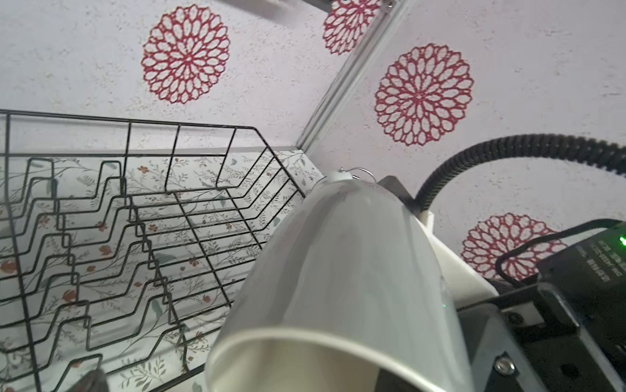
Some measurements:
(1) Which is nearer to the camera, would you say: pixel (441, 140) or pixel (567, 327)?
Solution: Pixel (567, 327)
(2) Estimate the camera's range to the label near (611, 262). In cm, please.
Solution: 16.3 centimetres
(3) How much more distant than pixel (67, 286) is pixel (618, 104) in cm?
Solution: 30.3 centimetres
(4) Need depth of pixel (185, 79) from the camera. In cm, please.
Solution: 52.7 centimetres
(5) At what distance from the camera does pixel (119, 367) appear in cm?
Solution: 29.0 centimetres
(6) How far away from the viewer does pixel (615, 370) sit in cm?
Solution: 15.0 centimetres
